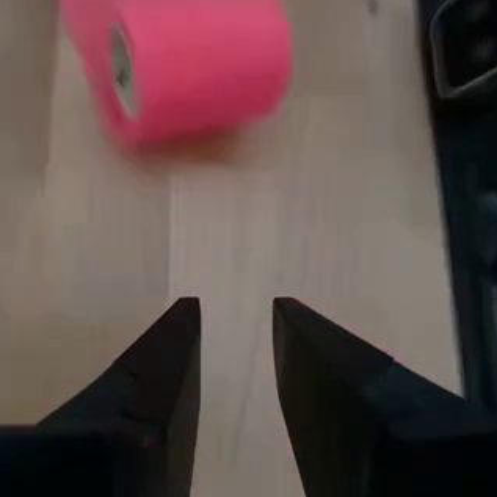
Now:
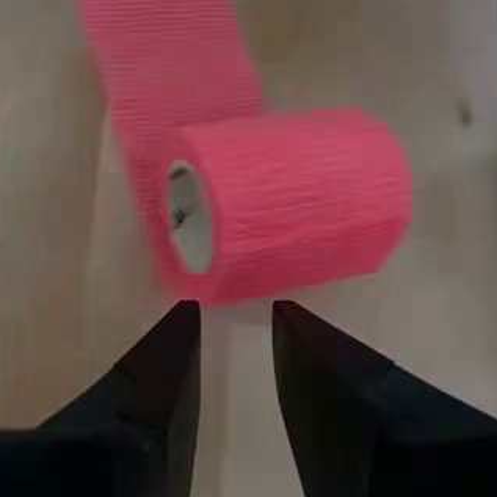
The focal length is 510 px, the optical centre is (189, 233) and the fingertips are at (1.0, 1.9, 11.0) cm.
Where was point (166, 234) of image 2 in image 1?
[109, 90]
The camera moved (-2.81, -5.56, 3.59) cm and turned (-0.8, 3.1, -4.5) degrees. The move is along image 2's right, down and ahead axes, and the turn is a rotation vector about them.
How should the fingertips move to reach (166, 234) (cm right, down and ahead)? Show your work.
Match in image 1: (109, 90)
Lens distortion: small
With the camera's turn undone = (109, 90) rotated by (0.8, -3.1, 4.5) degrees = (92, 74)
Parallax in y = 74 - 234 = -160 px
Pixels from centre = 74 - 233 = -159 px
Depth = (focal length * move down - pixels from centre * move ahead) / parallax = (510 * (-5.56) - (-159) * 3.59) / (-160) = (-2835.6 - (-570.81)) / (-160) = -2264.79 / (-160) = 14.2 cm
Right of the camera = (x - centre x) * depth / focal length = (166 - 189) * 14.2 / 510 = -0.6 cm
Down from the camera = (y - centre y) * depth / focal length = (234 - 233) * 14.2 / 510 = 0.0 cm
Offset = (right, down, depth) - fingertips = (-0.6, 0.0, 14.2) - (1.0, 1.9, 11.0) = (-1.6, -1.9, 3.2) cm
Between the fingers? no
